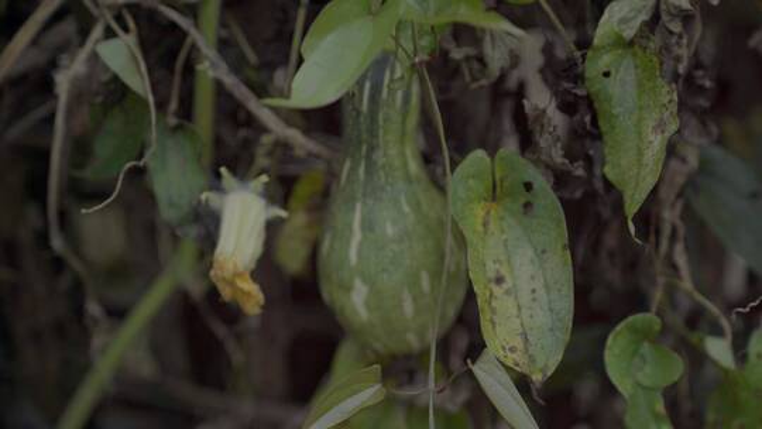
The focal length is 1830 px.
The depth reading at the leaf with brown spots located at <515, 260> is 981 mm.
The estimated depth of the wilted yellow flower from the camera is 1064 mm.
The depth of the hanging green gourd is 1063 mm.
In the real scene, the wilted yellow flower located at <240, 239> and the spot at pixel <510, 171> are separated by 165 mm, point to point.
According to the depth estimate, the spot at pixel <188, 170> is 1141 mm from the camera.
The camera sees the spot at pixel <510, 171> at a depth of 1015 mm.
